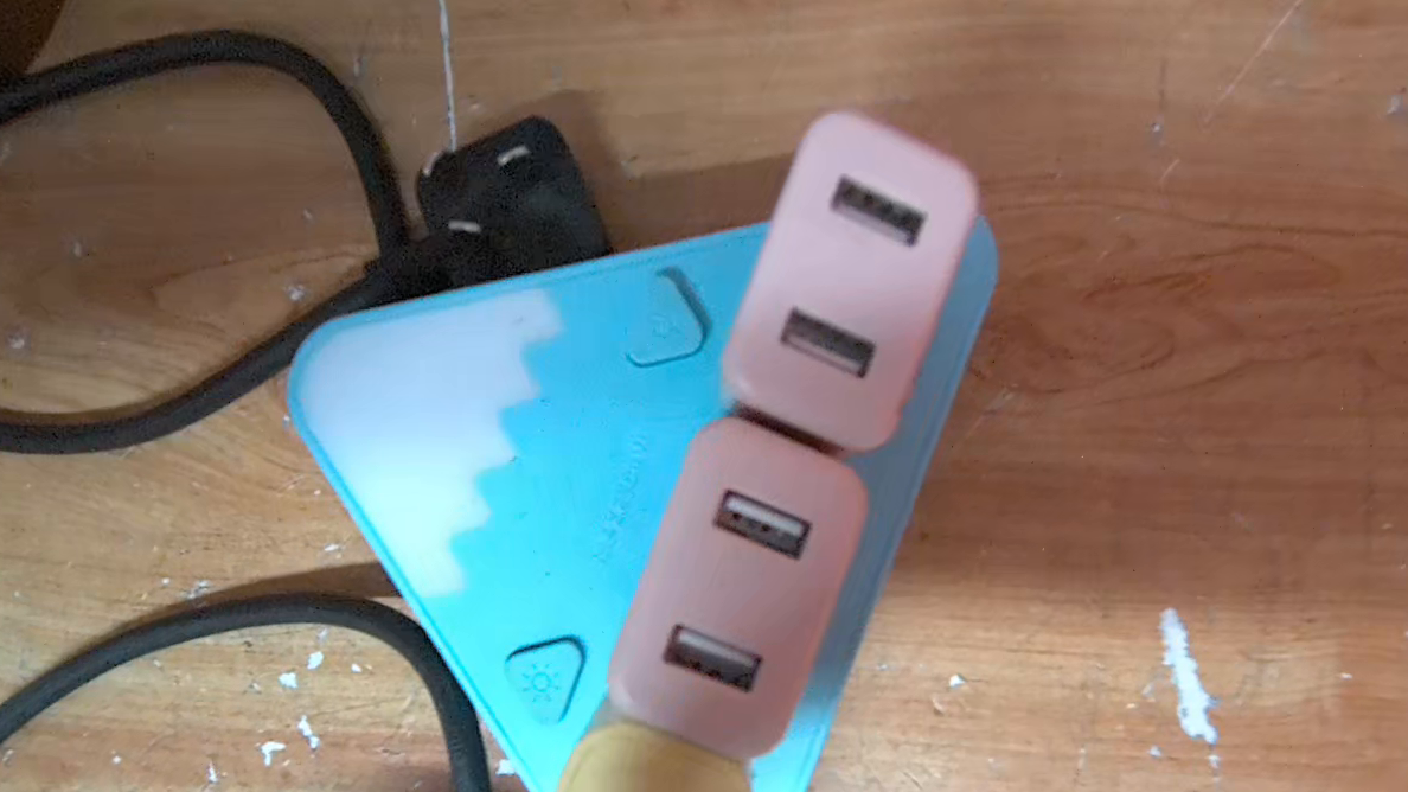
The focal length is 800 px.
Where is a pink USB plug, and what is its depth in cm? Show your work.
Pixel: (880, 203)
Edges: (797, 429), (904, 135)
Size in pixels = √((904 - 797)² + (429 - 135)²) = 313 px
Physical size ≈ 4.0 cm
Distance from the camera = focal length × physical size / size in pixels = 800 × 4.0 / 313 = 10.2 cm
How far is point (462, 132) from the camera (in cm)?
19.8
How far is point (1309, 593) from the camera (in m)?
0.173
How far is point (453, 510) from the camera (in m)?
0.146
